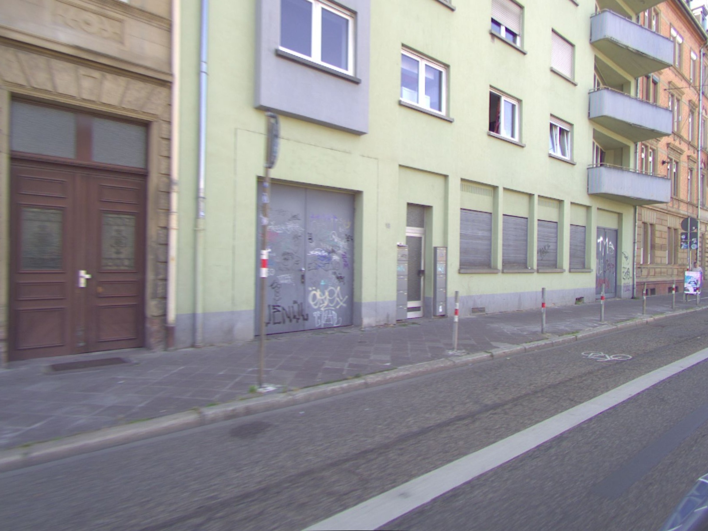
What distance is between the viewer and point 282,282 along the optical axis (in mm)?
8405

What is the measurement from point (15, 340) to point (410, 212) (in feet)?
25.9

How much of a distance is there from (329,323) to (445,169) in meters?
4.79

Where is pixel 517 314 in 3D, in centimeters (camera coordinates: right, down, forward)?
(438, 127, 1176)

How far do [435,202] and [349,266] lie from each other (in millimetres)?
3018

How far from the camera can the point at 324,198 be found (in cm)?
897

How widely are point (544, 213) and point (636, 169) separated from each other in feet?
17.2

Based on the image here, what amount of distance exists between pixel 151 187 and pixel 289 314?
3.28m

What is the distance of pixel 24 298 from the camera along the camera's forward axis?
19.6ft

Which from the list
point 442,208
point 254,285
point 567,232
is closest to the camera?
point 254,285

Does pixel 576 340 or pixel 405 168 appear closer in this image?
pixel 576 340

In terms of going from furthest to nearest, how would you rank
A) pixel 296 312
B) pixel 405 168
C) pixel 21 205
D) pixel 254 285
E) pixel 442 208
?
pixel 442 208, pixel 405 168, pixel 296 312, pixel 254 285, pixel 21 205

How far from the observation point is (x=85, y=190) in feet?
20.9

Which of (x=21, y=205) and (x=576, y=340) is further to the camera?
(x=576, y=340)

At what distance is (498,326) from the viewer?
9.68 metres

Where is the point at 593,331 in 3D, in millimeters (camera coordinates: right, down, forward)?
(5353, 1408, 9755)

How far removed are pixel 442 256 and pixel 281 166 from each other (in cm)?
485

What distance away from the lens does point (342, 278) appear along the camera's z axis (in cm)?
928

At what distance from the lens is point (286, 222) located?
842 centimetres

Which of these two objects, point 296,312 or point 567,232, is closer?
point 296,312

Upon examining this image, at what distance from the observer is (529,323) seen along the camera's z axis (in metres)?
10.3

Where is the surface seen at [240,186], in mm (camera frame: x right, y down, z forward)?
(-1927, -1309, 7512)

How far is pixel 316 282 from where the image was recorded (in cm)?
890
